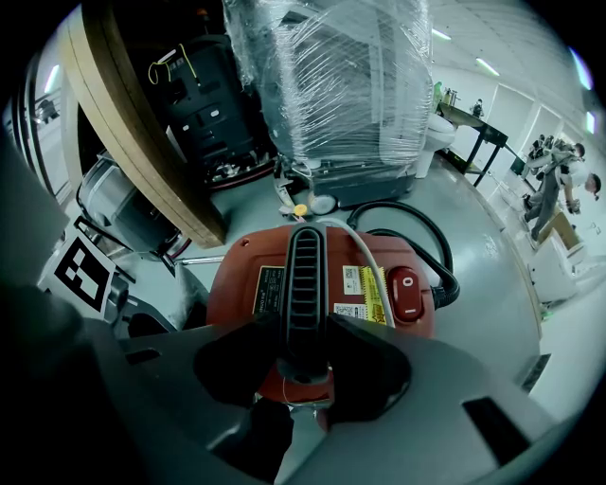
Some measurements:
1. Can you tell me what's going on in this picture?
A gripper reaches for the black handle of a red machine on a grey floor, with a large plastic-wrapped object behind it and people off to the right.
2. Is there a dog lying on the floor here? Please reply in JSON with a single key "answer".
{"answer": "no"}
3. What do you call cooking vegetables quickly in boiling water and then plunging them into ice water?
blanching
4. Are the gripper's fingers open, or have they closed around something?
closed around a black handle
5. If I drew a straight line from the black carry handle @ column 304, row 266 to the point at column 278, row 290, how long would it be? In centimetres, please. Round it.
Roughly 4 cm.
